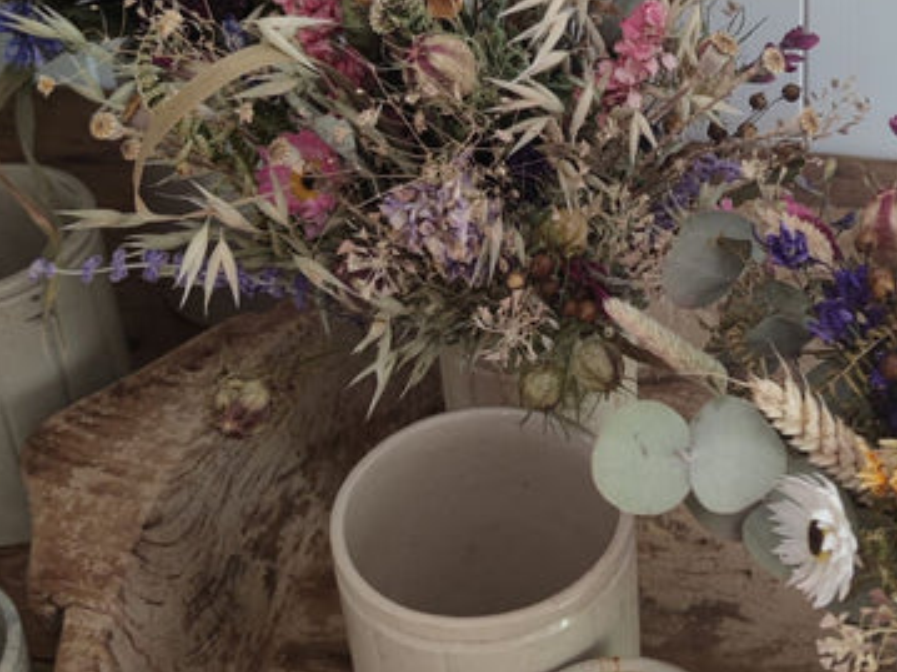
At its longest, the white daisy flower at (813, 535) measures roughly 3.8 cm.
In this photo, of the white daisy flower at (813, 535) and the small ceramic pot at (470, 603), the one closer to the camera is the white daisy flower.
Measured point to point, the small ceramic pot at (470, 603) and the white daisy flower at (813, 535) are 22.7 cm apart.
